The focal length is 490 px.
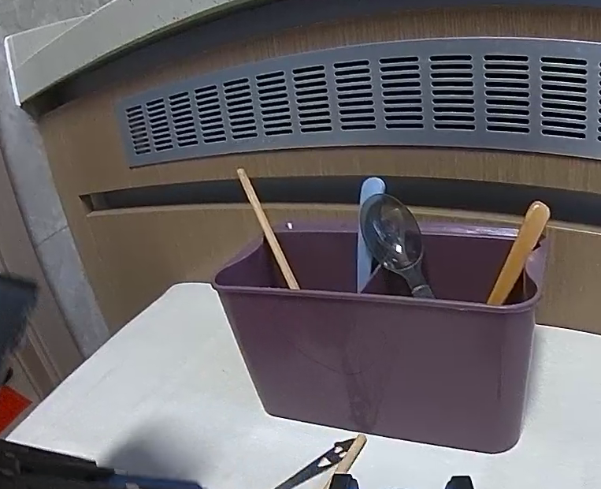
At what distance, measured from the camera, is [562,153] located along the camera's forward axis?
286 mm

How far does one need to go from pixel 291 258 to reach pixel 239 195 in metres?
0.159

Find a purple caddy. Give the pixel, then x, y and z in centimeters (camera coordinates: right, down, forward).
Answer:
(405, 375), at (5.6, 7.1, 25.1)

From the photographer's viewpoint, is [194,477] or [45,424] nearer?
[194,477]

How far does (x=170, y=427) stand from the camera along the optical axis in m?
0.337

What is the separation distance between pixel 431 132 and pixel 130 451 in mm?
317

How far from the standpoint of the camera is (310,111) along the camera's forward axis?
385 mm

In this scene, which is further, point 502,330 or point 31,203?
point 31,203

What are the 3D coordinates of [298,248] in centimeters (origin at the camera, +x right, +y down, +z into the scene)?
(-0.2, 0.3, 34.1)

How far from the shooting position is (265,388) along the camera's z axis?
1.025 feet

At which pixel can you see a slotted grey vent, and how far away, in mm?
(452, 99), 317 mm

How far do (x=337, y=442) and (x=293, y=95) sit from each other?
268 mm

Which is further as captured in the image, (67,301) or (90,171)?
(67,301)

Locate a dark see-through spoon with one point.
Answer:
(397, 241)

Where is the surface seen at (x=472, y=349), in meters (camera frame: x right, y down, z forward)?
(0.084, 0.050, 0.223)

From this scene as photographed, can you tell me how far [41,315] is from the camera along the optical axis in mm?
639

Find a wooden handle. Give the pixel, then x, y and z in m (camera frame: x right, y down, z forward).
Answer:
(519, 257), at (0.123, 0.004, 0.257)

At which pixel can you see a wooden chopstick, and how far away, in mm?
[270, 240], 336 mm

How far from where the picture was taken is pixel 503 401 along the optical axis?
0.230 meters

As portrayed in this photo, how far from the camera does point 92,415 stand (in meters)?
0.373

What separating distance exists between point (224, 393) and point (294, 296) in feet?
0.467

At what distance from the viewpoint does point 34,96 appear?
1.888ft
